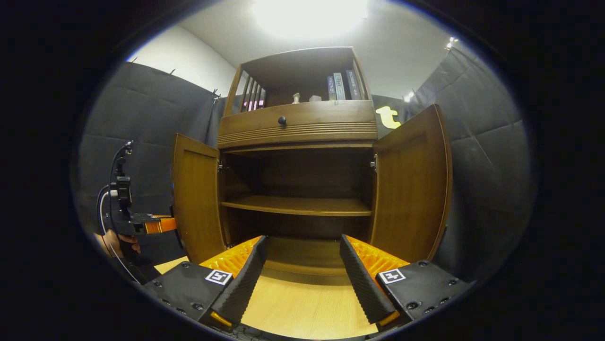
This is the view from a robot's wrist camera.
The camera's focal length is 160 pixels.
Check which of the spot at (319, 233) and the spot at (341, 89) is farther from the camera.
A) the spot at (341, 89)
B) the spot at (319, 233)
-> B
How far into the scene is the spot at (383, 99), counting from the camera?
A) 561 mm
B) 272 mm
C) 1158 mm
-> C
Out of the spot at (255, 195) and the spot at (384, 119), which is closer in?
A) the spot at (384, 119)
B) the spot at (255, 195)
-> B
